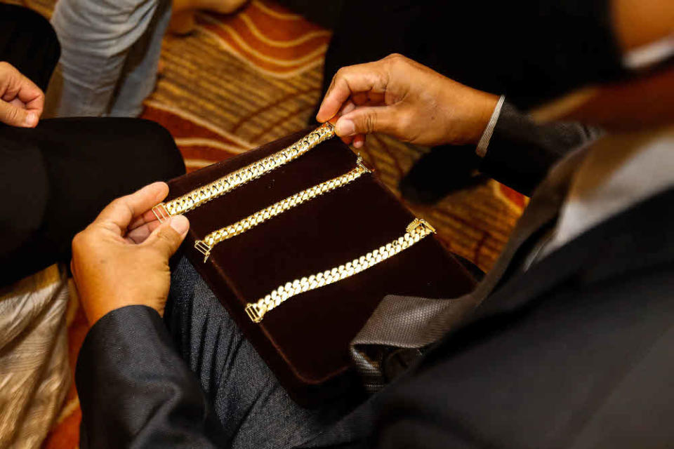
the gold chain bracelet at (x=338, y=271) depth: 70.9 centimeters
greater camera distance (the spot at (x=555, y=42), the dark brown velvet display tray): The dark brown velvet display tray
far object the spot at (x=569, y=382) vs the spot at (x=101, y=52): The spot at (x=101, y=52)
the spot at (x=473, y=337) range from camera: 51.5 centimeters
